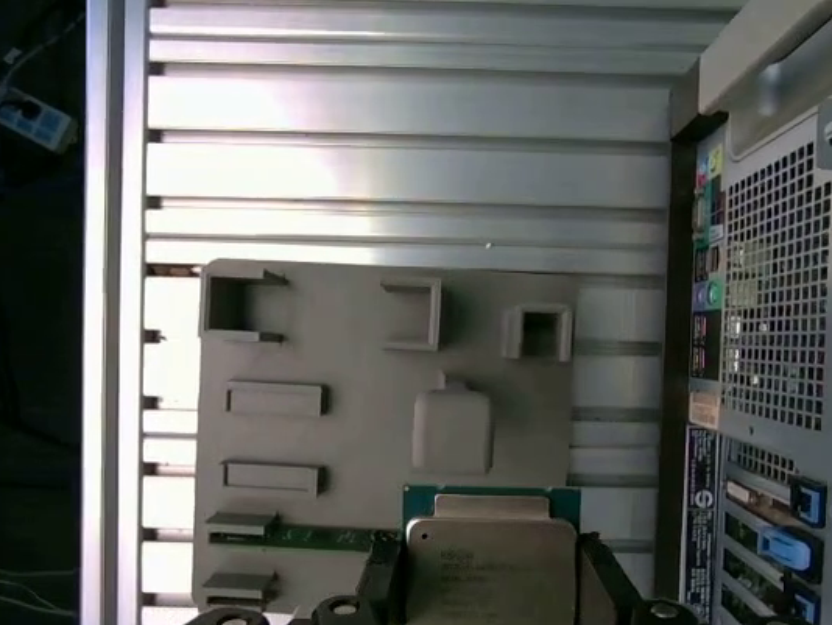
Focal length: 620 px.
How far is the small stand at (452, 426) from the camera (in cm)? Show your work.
Real size ≈ 2.8 cm
Edge pixels: (414, 425), (492, 428)
Size in the image = √((492 − 414)² + (428 − 425)²) = 78 px
Depth = focal length × real size / size in the image = 620 × 2.8 / 78 = 22.3 cm
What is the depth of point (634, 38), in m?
0.362
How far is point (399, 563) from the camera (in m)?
0.144
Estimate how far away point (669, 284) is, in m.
0.348
